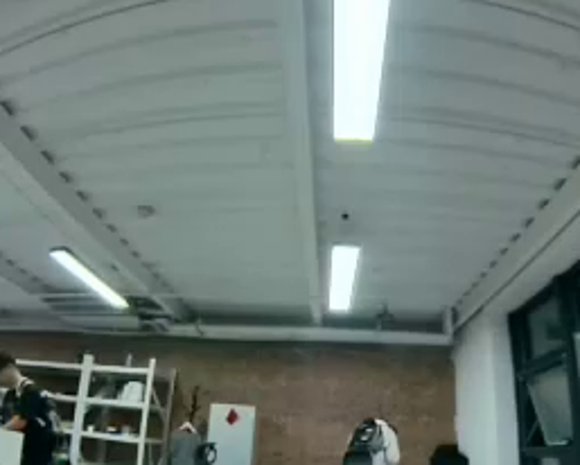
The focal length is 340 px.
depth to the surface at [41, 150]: 2313 millimeters
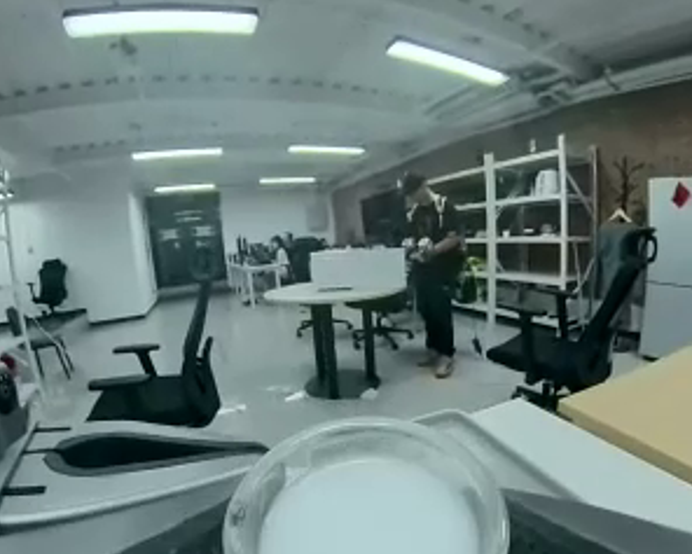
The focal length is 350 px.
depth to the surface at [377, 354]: 3101 millimeters
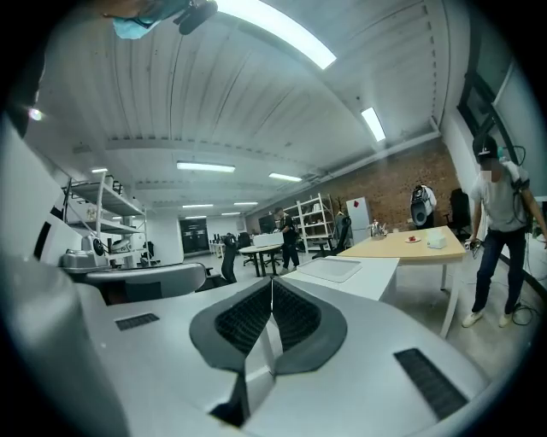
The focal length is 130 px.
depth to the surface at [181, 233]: 5857 millimeters
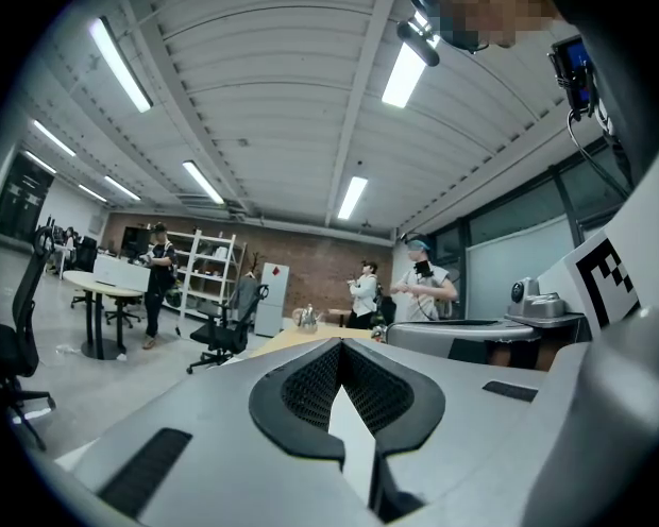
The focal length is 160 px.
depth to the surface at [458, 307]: 2077 millimeters
